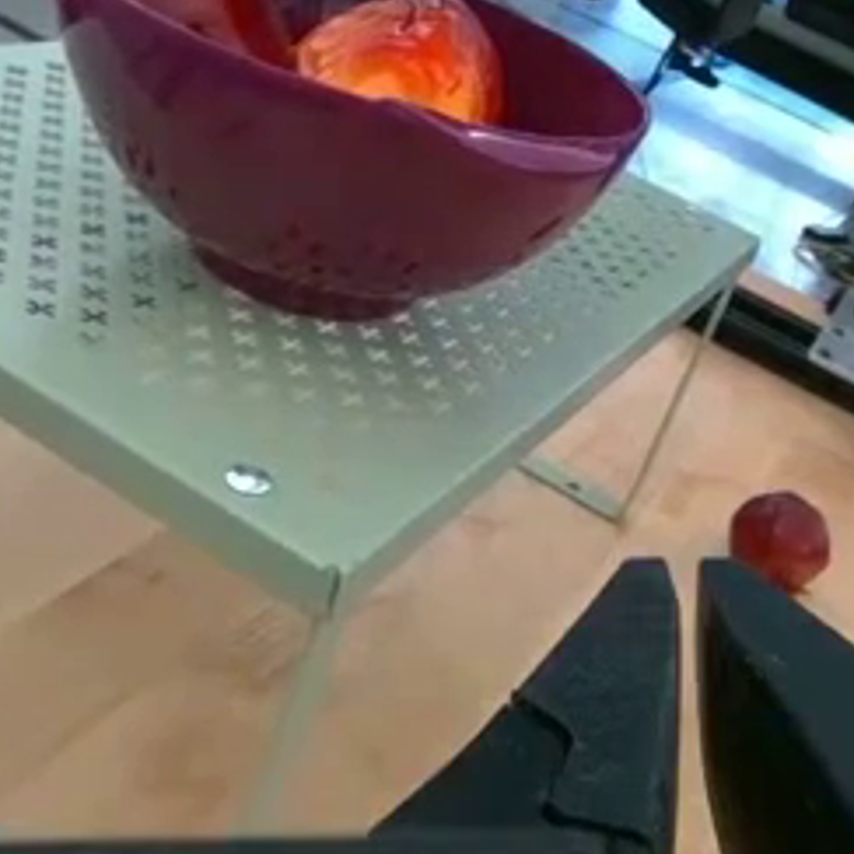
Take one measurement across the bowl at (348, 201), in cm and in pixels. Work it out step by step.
Physical size ≈ 11.9 cm
Edge pixels: (60, 22), (569, 230)
Apparent size = √((569 − 60)² + (230 − 22)²) = 550 px
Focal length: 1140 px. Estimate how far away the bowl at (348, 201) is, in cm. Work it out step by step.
Depth = focal length × physical size / apparent size = 1140 × 11.9 / 550 = 24.7 cm
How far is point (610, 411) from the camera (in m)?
0.639
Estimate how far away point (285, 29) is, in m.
0.301
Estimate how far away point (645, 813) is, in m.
0.062
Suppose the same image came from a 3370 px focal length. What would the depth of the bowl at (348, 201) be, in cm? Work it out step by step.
Depth = focal length × physical size / apparent size = 3370 × 11.9 / 550 = 72.9 cm
